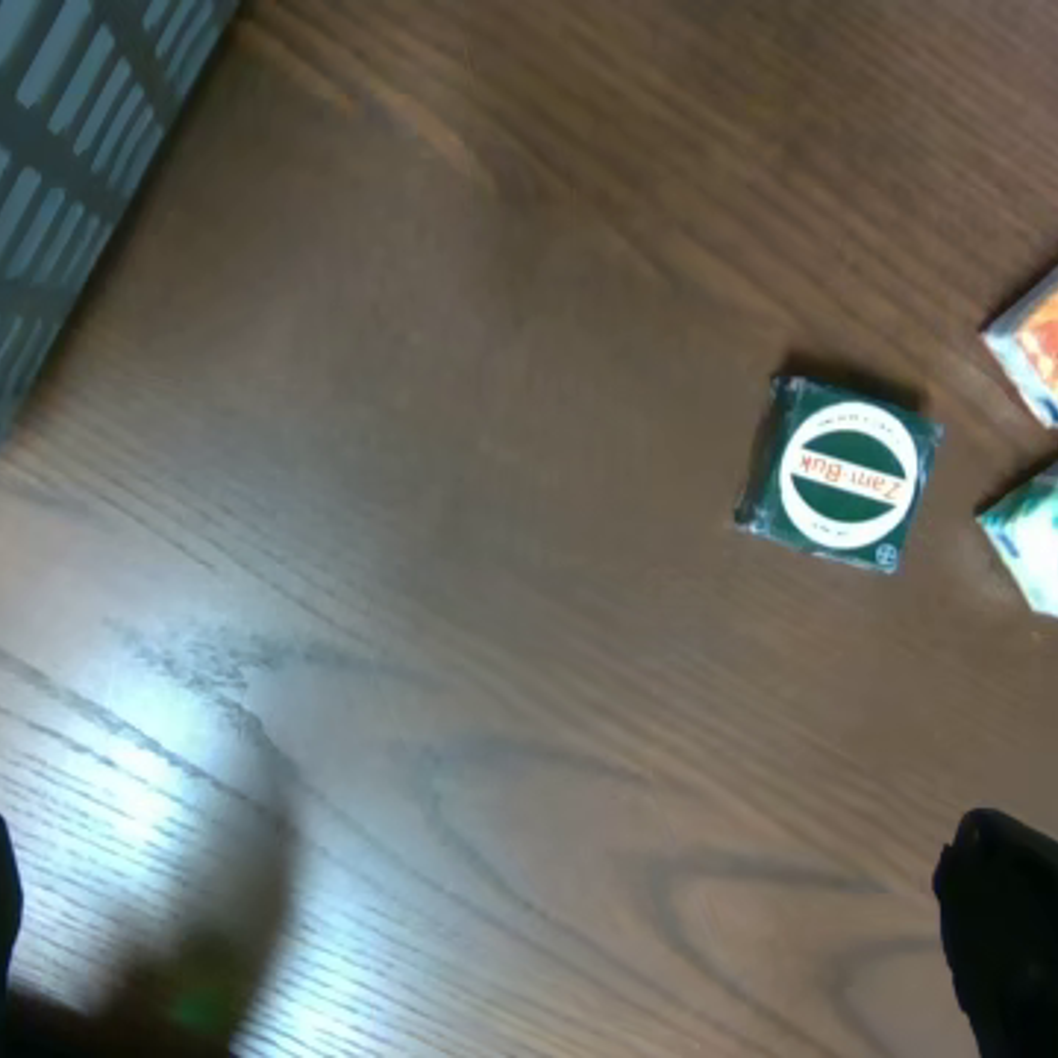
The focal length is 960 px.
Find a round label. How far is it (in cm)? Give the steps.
Position in the image: (853, 459)
Opposite edges: (849, 404), (849, 548)
Apparent span = 548 - 404 = 144 px
Real span ~ 5.5 cm
Depth = focal length * real span / apparent span = 960 * 5.5 / 144 = 36.7 cm
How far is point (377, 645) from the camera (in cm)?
38.3
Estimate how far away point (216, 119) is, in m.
0.353
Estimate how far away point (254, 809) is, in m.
0.387
